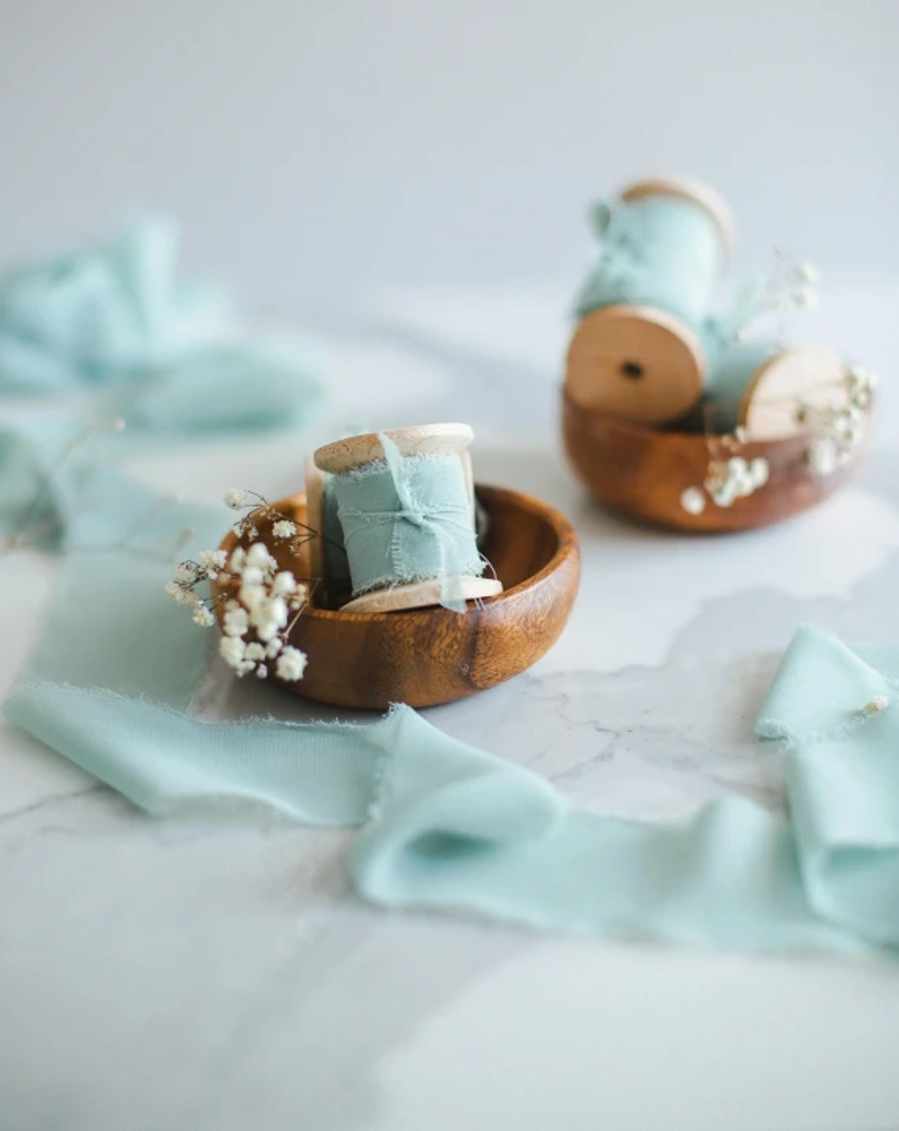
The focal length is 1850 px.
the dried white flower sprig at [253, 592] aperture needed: 3.7 cm
